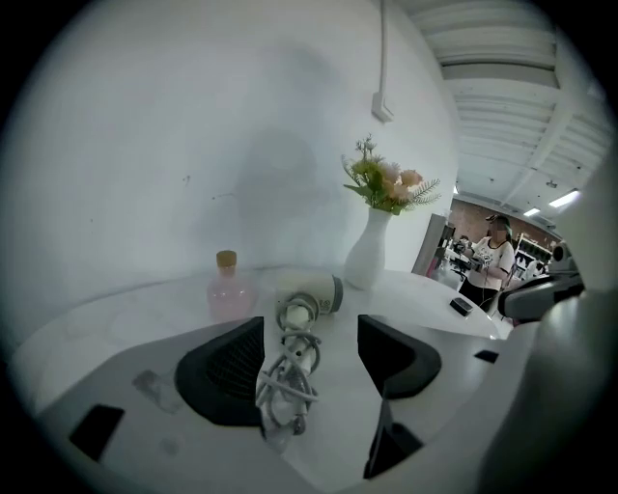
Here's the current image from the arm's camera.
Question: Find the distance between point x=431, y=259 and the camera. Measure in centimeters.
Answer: 105.0 cm

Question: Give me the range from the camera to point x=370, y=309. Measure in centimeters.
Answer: 29.4 cm

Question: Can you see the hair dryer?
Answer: yes

